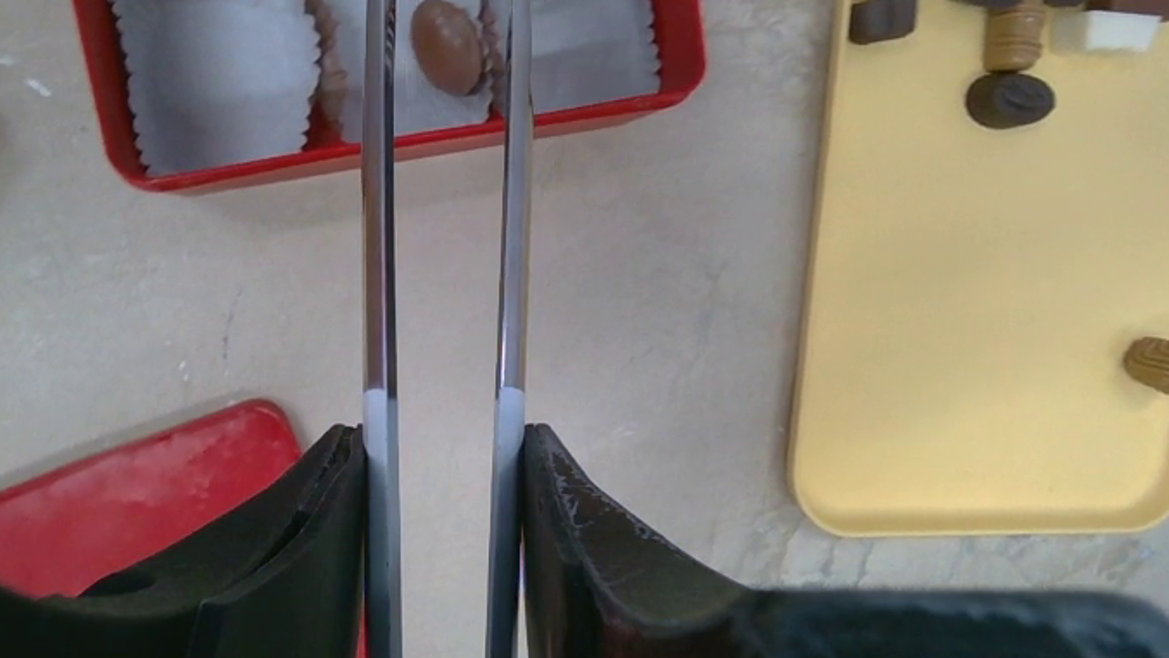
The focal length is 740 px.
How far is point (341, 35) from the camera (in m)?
0.27
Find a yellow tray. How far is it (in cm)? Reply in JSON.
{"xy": [1011, 242], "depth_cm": 34.8}
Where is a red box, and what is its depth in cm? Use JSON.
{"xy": [681, 56], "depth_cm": 26.5}
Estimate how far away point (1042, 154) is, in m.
0.34
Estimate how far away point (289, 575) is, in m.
0.08
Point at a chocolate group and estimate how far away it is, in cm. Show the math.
Pixel: (1011, 99)
Edge pixels: (1011, 73), (1011, 128)
Apparent size = 128 - 73 = 55 px
Real size ≈ 2.4 cm
Depth = focal length · real size / apparent size = 740 · 2.4 / 55 = 32.3 cm
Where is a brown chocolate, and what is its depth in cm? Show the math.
Pixel: (884, 18)
Edge pixels: (850, 24), (917, 17)
Apparent size = √((917 - 850)² + (24 - 17)²) = 67 px
Real size ≈ 2.6 cm
Depth = focal length · real size / apparent size = 740 · 2.6 / 67 = 28.7 cm
